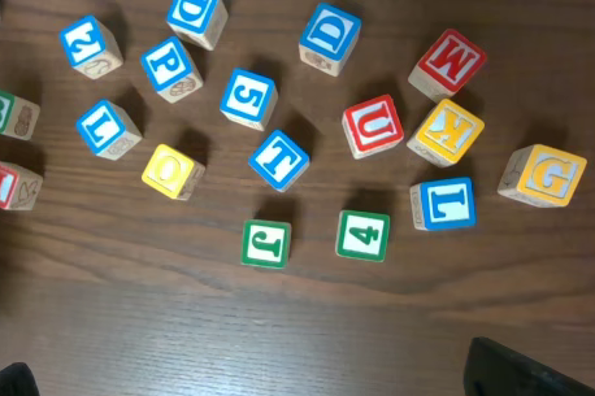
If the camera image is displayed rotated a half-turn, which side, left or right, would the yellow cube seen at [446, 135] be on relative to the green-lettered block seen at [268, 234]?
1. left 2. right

1

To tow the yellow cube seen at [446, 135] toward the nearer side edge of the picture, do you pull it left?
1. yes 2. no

2

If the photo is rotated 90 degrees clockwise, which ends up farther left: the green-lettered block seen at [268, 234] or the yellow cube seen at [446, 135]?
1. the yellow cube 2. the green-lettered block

2

